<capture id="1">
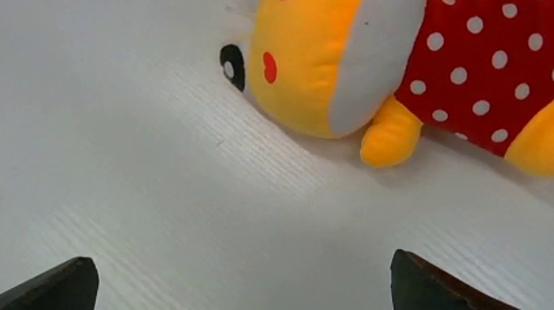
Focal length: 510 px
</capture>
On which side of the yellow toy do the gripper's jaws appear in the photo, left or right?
left

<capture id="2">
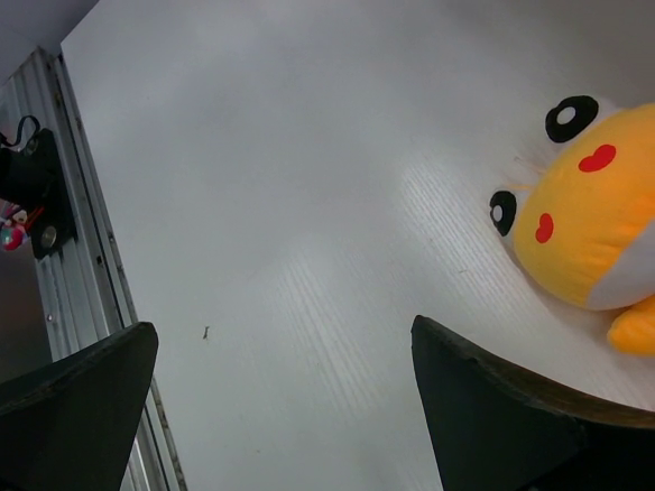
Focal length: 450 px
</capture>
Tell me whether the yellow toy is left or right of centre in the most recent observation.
right

